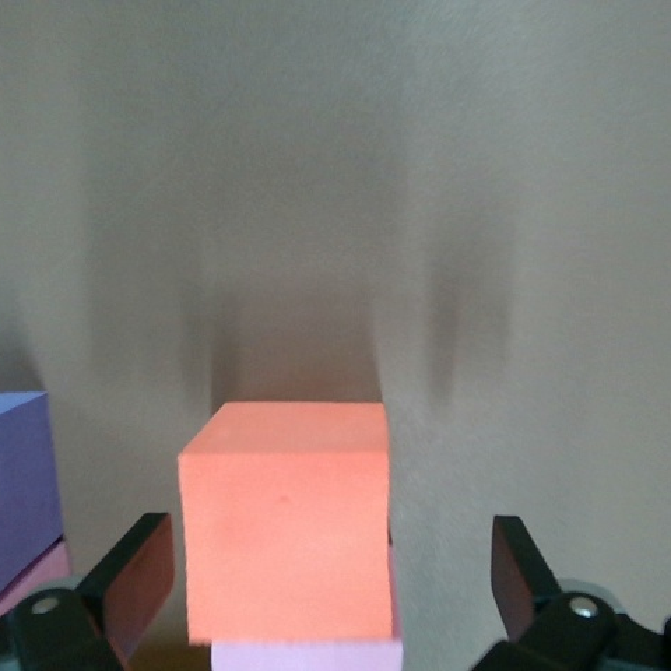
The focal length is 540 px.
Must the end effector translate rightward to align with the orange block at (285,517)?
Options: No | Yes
No
